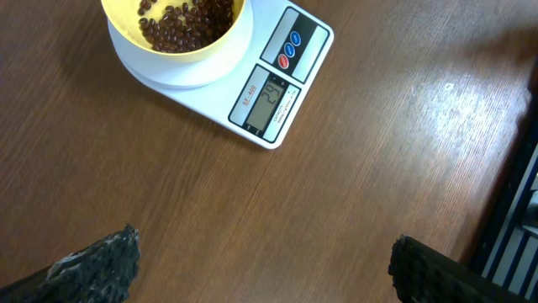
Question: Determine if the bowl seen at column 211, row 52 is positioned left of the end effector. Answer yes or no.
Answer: Yes.

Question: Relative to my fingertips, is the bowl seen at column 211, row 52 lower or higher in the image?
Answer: Higher.

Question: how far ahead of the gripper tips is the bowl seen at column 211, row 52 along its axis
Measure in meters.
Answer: 0.183 m.

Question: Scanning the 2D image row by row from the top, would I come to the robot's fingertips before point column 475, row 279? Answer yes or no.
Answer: Yes.

